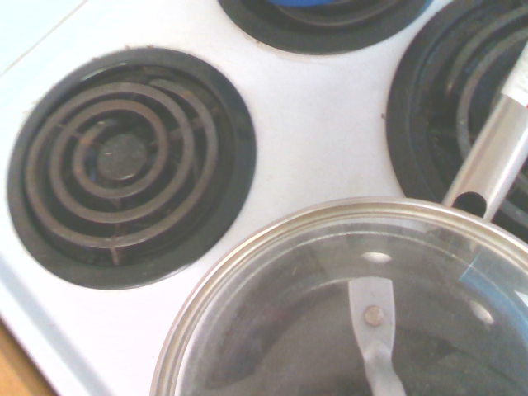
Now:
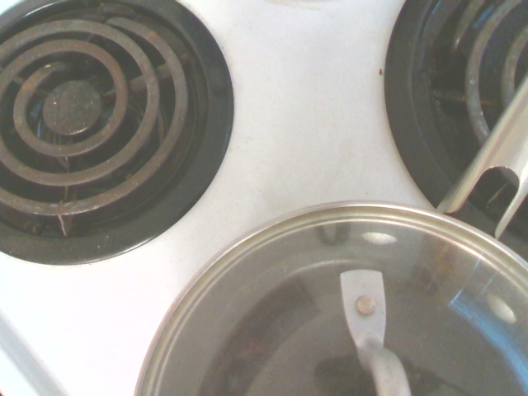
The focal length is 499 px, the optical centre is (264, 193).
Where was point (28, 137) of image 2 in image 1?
[85, 183]
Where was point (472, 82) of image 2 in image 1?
[462, 122]
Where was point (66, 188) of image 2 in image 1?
[117, 225]
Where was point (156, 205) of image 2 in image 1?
[192, 237]
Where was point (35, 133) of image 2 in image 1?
[91, 179]
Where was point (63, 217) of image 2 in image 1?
[115, 249]
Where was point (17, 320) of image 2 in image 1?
[78, 337]
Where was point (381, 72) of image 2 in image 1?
[383, 116]
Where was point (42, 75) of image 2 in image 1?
[97, 130]
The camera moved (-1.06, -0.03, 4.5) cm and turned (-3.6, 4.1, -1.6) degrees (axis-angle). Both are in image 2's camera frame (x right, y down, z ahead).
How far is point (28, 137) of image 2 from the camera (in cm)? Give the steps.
Match in image 1: (85, 183)
Lens distortion: small
Corrected for the turn = (85, 183) rotated by (3.6, -4.1, 1.6) degrees = (44, 145)
Disparity in x = 44 − 28 = 16 px
Pixels from centre = 44 − 264 = -220 px
Depth = (focal length × move right − pixels from centre × move ahead) ÷ disparity = (499 × (-1.06) − (-220) × 4.5) ÷ 16 = (-528.94 − (-990)) ÷ 16 = 461.06 ÷ 16 = 28.8 cm
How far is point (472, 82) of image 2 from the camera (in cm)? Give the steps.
Match in image 1: (462, 122)
Lens distortion: small
Corrected for the turn = (462, 122) rotated by (3.6, -4.1, 1.6) degrees = (426, 97)
Disparity in x = 426 − 472 = -46 px
Pixels from centre = 426 − 264 = 162 px
Depth = (focal length × move right − pixels from centre × move ahead) ÷ disparity = (499 × (-1.06) − 162 × 4.5) ÷ (-46) = (-528.94 − 729) ÷ (-46) = -1257.94 ÷ (-46) = 27.3 cm
